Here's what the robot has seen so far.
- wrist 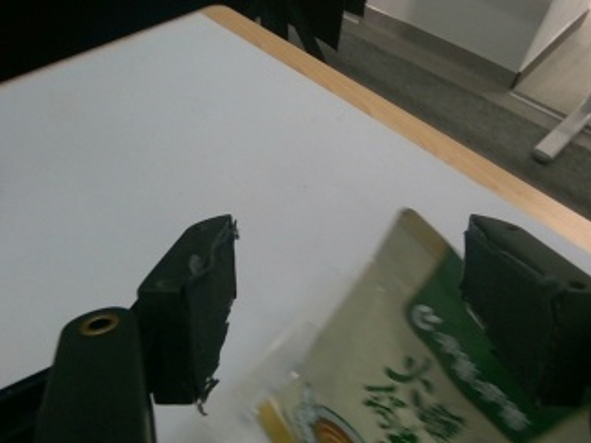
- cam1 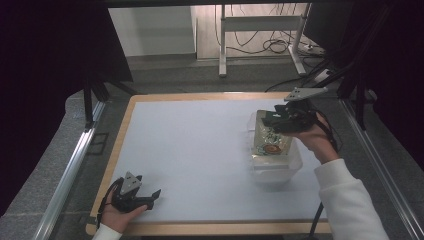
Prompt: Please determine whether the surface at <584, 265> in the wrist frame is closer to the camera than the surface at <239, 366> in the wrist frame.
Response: No

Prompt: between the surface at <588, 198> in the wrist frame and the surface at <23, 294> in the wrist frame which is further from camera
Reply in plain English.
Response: The surface at <588, 198> in the wrist frame is more distant.

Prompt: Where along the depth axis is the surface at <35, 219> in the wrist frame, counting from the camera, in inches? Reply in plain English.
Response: It's 14.5 in away.

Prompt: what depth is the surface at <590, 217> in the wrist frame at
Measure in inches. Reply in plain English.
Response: The depth is 44.5 in.

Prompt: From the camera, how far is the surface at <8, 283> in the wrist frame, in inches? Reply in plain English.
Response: Roughly 13.0 in from the viewpoint.

